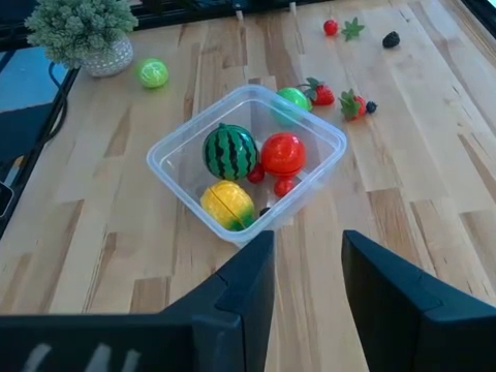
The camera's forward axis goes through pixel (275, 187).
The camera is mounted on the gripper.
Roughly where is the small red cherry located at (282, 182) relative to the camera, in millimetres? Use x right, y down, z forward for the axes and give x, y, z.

[4, -6, 388]

